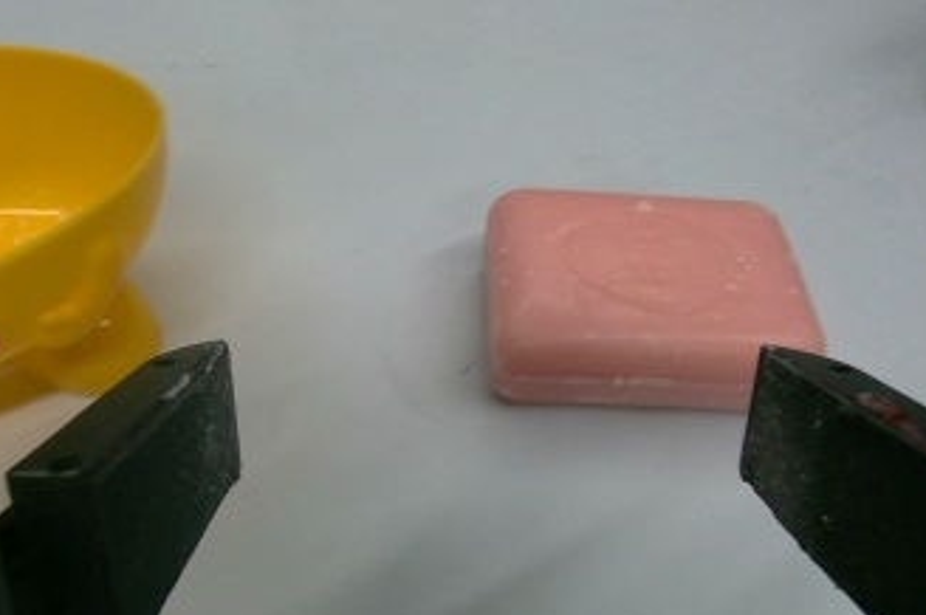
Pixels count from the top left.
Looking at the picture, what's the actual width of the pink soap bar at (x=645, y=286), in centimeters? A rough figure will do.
5

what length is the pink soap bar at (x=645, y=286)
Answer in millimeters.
75

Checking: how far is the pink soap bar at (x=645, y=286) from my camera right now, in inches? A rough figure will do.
6

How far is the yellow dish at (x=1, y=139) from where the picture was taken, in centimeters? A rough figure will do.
14

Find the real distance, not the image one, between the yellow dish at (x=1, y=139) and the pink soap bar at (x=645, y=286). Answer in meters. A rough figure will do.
0.15

